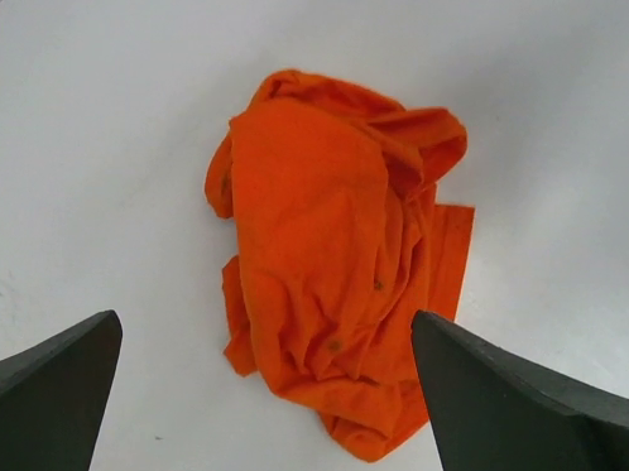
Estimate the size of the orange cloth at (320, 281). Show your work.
True size ~ 23.7 cm
Edges: (290, 399), (370, 91)
Size in pixels = sqrt((370 - 290)**2 + (399 - 91)**2) = 318 px
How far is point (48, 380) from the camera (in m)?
0.103
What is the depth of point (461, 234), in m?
0.381
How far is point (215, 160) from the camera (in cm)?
38.6
